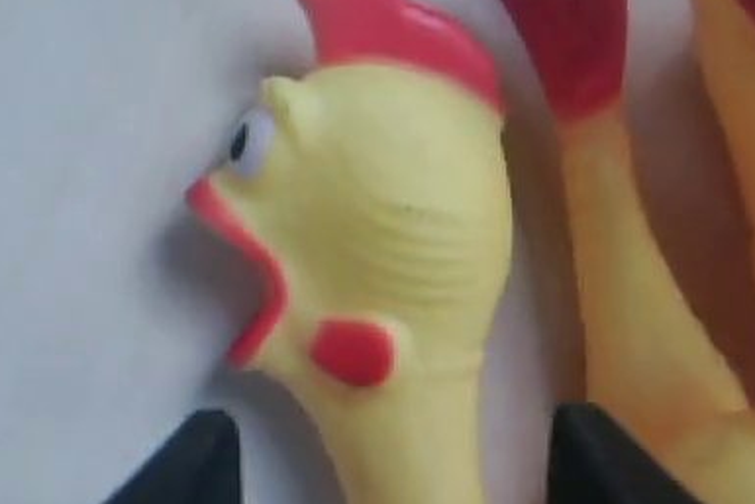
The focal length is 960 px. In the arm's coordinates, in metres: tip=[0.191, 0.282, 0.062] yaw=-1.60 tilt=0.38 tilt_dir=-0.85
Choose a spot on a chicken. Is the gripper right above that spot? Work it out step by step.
Chicken: pixel (363, 183)
Going straight down, the gripper lands at: (308, 374)
Error right in the image: about 0.008 m
Error up in the image: about 0.033 m
Image right, in the arm's axes = (cos(yaw), sin(yaw)) = (cos(-1.60), sin(-1.60)) = (-0.029, -1.000)
Image up, in the arm's axes = (-sin(yaw), cos(yaw)) = (1.000, -0.029)
Move = error right * image right + error up * image up = 0.008 * (-0.029, -1.000) + 0.033 * (1.000, -0.029) = (0.033, -0.009) m
Target = tip + move = (0.191, 0.282) + (0.033, -0.009) = (0.224, 0.273) m
Distance to move = sqrt(0.033^2 + (-0.009)^2) = 0.034 m
Lined up (within 0.02 m)? 0.034 >= 0.02, so no
